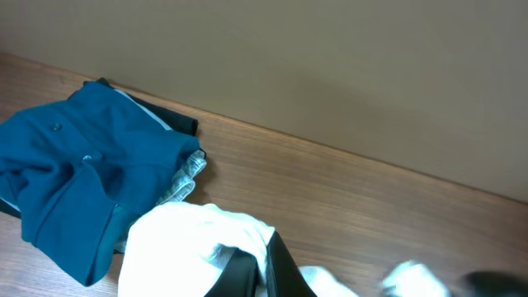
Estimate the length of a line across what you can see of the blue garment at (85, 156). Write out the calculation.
Physical size ≈ 24.5 cm
Edges: (23, 239), (128, 99)
Apparent size = √((128 − 23)² + (239 − 99)²) = 175 px
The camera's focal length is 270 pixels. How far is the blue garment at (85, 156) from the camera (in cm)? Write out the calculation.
Distance = focal length × physical size / apparent size = 270 × 24.5 / 175 = 37.8 cm
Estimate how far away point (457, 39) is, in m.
0.33
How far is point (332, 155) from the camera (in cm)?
59.9
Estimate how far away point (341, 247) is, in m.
0.51
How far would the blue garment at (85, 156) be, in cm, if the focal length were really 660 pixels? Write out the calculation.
Distance = focal length × physical size / apparent size = 660 × 24.5 / 175 = 92.4 cm
